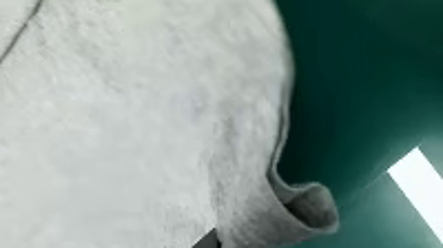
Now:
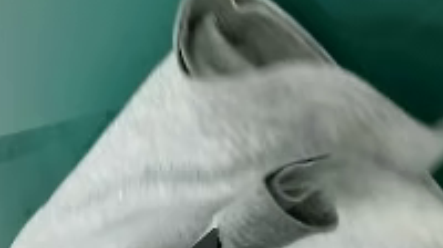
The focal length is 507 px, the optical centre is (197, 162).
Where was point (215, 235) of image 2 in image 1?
on the gripper
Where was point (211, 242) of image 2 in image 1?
on the gripper
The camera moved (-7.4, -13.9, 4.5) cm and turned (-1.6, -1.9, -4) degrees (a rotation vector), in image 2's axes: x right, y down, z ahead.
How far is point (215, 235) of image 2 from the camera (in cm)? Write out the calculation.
Match in image 1: it moves with the camera, so can't triangulate
Estimated depth ≈ 15.8 cm
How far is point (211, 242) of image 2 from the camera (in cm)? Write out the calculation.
Match in image 1: it moves with the camera, so can't triangulate
Estimated depth ≈ 15.1 cm
